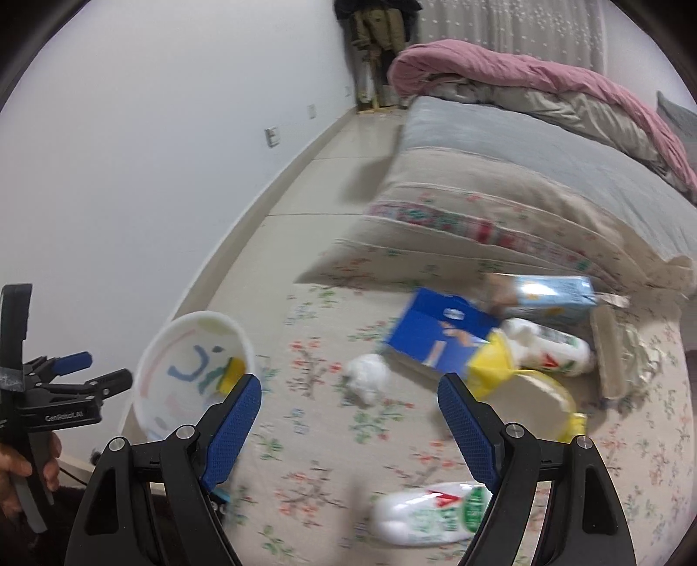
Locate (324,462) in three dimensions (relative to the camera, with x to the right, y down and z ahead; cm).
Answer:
(-2.0, 12.2, 18.3)

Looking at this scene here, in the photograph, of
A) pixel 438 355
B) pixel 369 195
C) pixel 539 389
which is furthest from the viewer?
pixel 369 195

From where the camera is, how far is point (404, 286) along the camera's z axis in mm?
277

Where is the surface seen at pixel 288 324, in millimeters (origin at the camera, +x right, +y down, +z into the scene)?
(-63, 19, 268)

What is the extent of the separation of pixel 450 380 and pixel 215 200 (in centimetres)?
87.2

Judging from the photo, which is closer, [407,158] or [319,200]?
[407,158]

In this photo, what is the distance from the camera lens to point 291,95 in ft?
3.28

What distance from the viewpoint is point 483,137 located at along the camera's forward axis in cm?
24.2

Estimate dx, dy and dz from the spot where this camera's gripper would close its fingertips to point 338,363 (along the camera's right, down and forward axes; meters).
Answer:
(-0.012, 0.015, 0.107)

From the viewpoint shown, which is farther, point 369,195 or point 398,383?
point 369,195

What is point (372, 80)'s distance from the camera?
1826mm

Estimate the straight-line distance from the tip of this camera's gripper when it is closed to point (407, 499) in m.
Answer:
0.10

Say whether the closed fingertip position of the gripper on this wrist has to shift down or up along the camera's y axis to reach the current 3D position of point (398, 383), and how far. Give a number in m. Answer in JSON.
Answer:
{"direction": "down", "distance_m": 0.029}

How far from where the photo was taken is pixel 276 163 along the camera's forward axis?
1.04 metres

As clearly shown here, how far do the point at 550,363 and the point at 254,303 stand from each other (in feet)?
2.32

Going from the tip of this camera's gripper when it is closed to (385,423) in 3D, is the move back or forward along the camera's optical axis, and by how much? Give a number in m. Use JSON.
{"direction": "forward", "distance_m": 0.070}

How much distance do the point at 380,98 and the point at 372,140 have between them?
3.864ft

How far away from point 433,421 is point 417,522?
0.279ft

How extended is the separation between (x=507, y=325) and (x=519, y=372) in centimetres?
5.5

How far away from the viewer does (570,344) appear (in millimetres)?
174

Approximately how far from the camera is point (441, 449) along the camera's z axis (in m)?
0.18

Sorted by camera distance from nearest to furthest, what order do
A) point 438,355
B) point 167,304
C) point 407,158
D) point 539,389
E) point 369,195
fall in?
point 539,389, point 438,355, point 407,158, point 167,304, point 369,195

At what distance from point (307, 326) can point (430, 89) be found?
867 millimetres

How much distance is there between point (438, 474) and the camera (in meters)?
0.17

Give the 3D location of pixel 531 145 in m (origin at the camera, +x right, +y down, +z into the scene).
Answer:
(0.298, -0.264, 0.307)

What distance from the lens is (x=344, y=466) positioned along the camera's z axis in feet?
0.59

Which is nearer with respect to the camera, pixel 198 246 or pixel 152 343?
pixel 152 343
